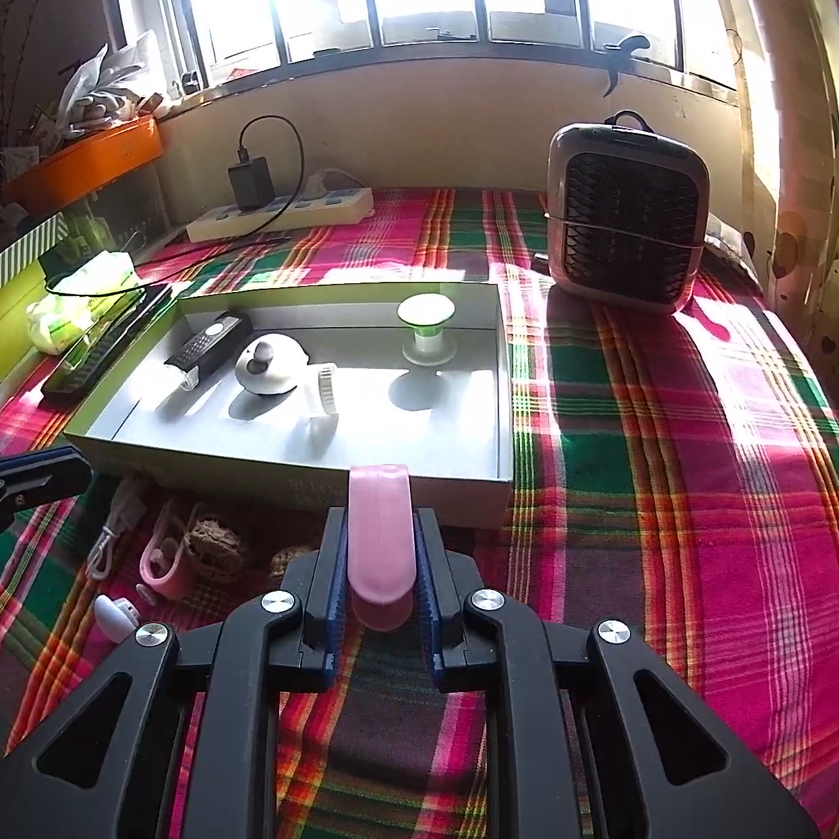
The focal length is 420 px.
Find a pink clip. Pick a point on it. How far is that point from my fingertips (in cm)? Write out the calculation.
Where the fingertips would meet: pixel (379, 530), depth ≈ 12.9 cm
Pink clip: pixel (380, 507), depth ≈ 11.2 cm
Ahead = object depth − fingertip depth = 11.2 − 12.9 = -1.7 cm
Right of the fingertips ≈ 0.0 cm
Down from the fingertips ≈ -1.1 cm
Distance = √(ahead² + right² + down²) = √((-1.7)² + 0.0² + (-1.1)²) = 2.0 cm
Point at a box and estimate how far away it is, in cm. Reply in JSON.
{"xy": [216, 437], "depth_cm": 22.7}
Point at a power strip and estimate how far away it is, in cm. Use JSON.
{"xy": [343, 206], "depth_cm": 42.9}
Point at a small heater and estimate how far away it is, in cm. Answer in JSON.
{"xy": [628, 193], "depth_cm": 20.4}
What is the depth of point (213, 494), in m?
0.190
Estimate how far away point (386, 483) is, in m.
0.118
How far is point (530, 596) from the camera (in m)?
0.145
